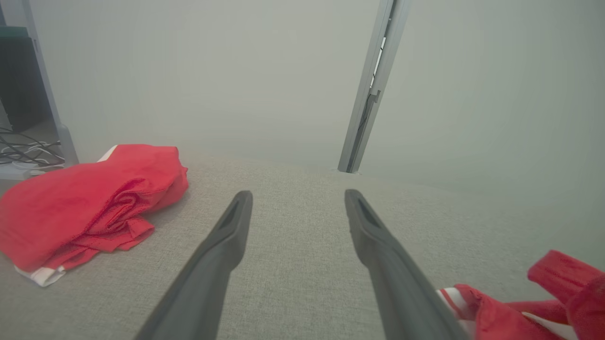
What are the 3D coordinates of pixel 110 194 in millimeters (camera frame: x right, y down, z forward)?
(-181, 13, 216)

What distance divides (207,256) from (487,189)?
3.057 feet

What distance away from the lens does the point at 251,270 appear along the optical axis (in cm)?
21.7

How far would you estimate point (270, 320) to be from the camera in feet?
0.60

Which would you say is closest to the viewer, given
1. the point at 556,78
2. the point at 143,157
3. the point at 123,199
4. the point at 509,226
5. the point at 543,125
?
the point at 123,199

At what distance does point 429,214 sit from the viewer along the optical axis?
34.9cm

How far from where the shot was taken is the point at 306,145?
72.2cm

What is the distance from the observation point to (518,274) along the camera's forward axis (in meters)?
0.26

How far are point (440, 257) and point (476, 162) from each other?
0.60 m

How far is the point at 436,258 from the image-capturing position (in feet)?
0.87

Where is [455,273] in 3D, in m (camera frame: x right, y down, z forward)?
(0.167, 0.100, 0.249)

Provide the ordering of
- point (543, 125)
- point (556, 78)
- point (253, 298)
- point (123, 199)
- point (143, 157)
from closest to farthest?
point (253, 298), point (123, 199), point (143, 157), point (556, 78), point (543, 125)

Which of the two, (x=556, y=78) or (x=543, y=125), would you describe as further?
(x=543, y=125)

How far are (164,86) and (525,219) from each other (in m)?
0.90

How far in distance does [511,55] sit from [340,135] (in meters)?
0.48

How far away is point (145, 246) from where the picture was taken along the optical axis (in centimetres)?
22.3

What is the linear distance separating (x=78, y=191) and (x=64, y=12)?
0.73m

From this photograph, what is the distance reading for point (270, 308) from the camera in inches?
7.47

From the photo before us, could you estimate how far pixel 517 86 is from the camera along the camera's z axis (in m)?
0.60

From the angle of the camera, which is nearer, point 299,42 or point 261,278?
point 261,278

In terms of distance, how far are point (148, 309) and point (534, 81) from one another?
0.92 metres

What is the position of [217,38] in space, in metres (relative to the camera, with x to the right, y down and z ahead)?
(-0.220, -0.373, 0.597)

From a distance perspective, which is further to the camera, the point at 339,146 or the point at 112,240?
the point at 339,146
